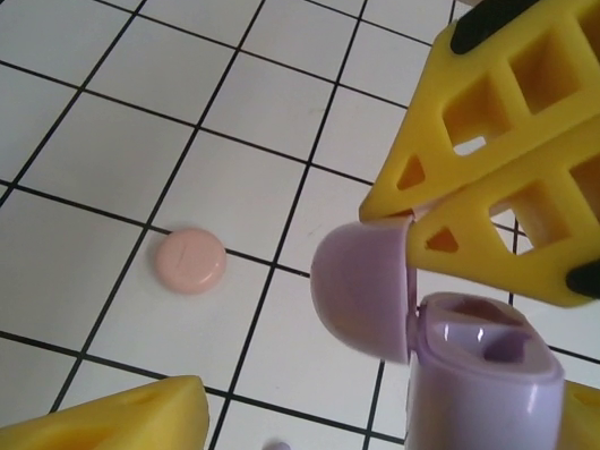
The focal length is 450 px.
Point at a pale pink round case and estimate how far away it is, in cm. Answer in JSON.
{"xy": [190, 261], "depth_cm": 31.5}
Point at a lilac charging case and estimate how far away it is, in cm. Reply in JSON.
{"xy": [481, 414], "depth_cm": 5.6}
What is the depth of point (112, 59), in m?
0.392
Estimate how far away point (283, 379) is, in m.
0.317
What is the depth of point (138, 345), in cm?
30.4
